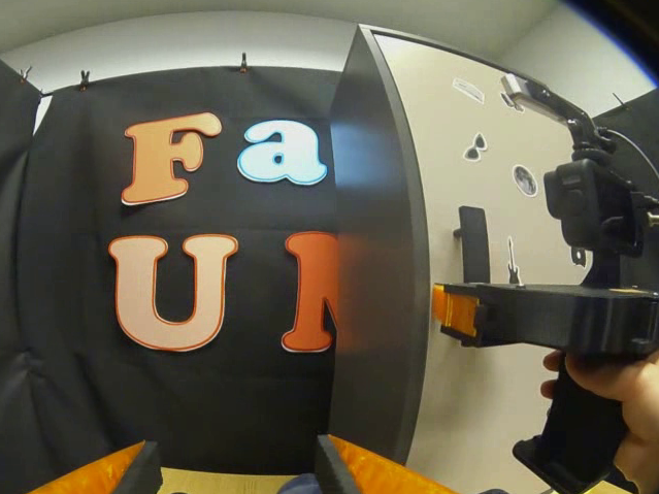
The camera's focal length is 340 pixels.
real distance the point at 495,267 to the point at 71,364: 92.4cm
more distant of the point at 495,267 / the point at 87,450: The point at 87,450
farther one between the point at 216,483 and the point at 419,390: The point at 216,483
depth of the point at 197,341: 68.7cm
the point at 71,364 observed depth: 60.5cm
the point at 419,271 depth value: 33.2cm
